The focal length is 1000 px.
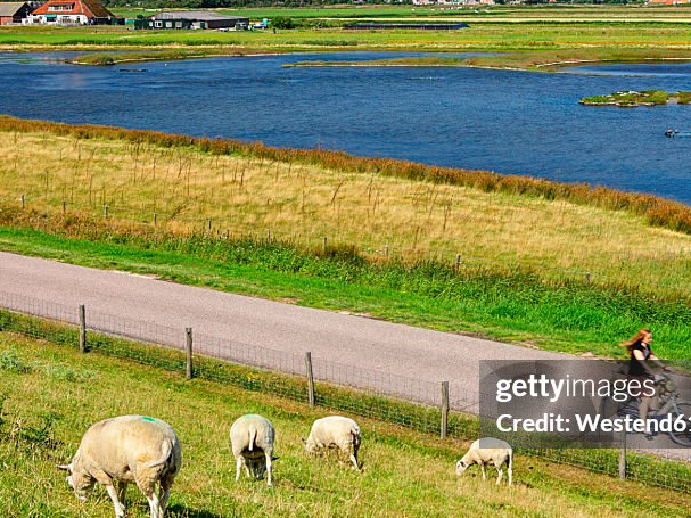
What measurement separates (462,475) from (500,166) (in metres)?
52.9

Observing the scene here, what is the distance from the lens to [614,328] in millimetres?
29365

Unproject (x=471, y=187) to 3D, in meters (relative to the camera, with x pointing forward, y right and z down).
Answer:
(54.75, 6.93, -3.93)

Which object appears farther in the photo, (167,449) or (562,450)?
(562,450)

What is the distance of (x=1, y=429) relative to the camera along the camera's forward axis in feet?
52.3

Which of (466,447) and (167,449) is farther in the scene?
(466,447)

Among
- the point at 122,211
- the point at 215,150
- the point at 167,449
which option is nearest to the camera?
the point at 167,449

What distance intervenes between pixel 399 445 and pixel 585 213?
30809mm

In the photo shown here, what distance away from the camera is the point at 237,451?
51.8 ft

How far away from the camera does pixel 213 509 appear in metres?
13.2

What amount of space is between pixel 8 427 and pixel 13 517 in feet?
17.8

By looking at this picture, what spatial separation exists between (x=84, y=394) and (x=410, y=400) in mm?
7223

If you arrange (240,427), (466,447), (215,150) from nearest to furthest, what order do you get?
(240,427) → (466,447) → (215,150)

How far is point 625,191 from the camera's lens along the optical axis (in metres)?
57.9

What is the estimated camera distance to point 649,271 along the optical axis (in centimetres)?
3687

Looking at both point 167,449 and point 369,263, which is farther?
point 369,263

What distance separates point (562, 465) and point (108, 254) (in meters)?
22.9

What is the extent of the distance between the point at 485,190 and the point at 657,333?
26.2 meters

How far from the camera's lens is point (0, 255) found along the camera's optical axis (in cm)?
3721

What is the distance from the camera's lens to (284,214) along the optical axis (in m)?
48.1

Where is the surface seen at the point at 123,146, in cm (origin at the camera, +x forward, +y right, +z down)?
(6857, -1511, -767)

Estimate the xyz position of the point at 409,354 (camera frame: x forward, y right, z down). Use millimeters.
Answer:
(26107, 1670, 2503)

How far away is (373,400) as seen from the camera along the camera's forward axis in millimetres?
22865
